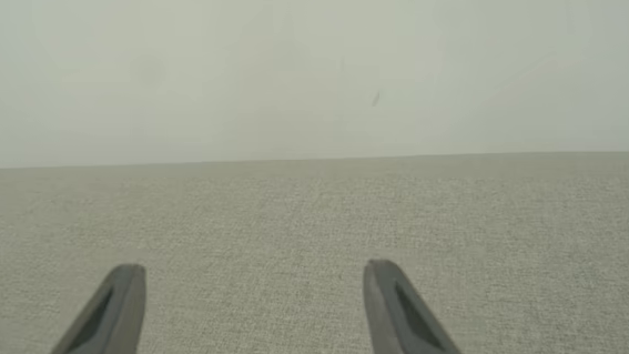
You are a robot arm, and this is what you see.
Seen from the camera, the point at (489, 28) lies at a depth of 0.556 m.
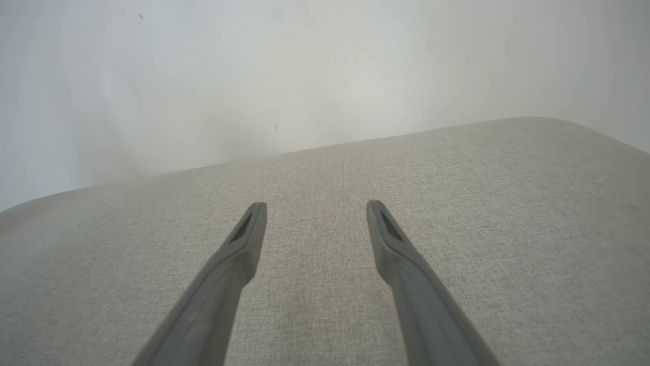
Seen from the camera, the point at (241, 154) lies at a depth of 0.580 m.
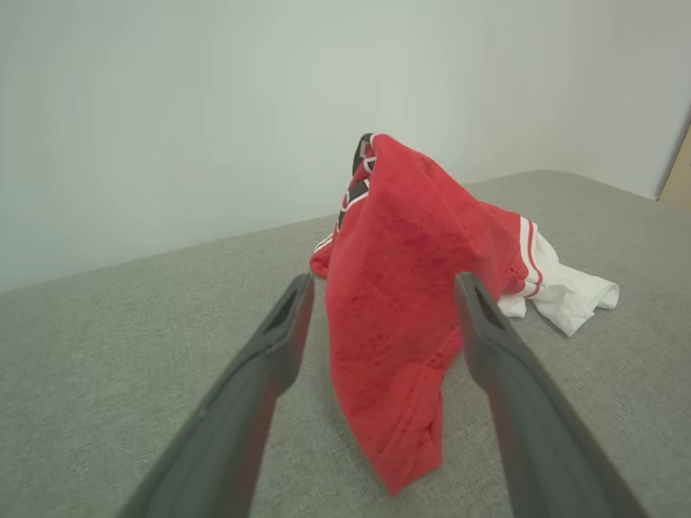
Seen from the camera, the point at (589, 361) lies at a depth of 0.220 m.
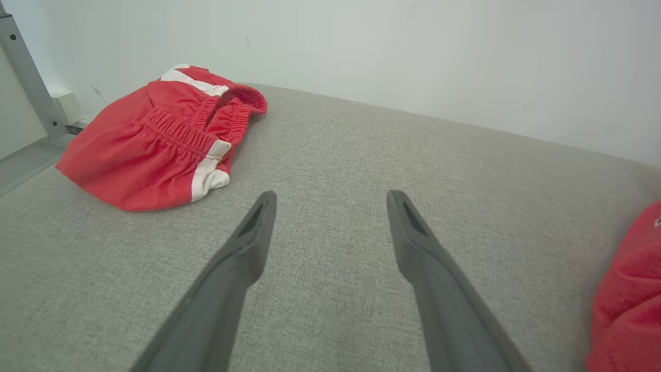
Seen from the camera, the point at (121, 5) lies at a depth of 0.604 m.
